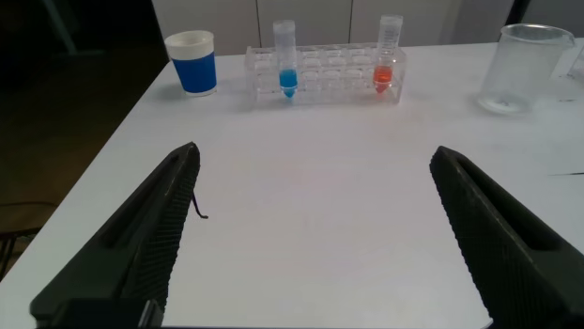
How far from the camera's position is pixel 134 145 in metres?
0.422

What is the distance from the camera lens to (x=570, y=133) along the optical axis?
40.9 centimetres

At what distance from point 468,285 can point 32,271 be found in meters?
0.393

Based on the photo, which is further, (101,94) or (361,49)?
(101,94)

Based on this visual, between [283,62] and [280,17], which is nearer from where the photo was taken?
[283,62]

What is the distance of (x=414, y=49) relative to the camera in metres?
0.653

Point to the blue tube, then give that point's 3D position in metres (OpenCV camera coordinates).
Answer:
(286,62), at (-0.008, -0.153, 0.455)

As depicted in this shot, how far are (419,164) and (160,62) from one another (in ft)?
9.231

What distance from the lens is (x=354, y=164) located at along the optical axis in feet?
1.228

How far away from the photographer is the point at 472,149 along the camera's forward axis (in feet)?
1.277

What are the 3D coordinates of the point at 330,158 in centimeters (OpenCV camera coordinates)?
(4.9, -0.8, 38.5)

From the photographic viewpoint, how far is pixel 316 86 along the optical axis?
47.0 centimetres

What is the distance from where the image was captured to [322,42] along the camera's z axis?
1346 millimetres

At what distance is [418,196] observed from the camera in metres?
0.332

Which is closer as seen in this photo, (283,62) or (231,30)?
(283,62)

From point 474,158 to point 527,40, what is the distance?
0.544 ft

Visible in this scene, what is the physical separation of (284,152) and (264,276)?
6.83 inches

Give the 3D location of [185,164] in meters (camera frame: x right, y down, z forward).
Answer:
(-0.035, 0.000, 0.099)
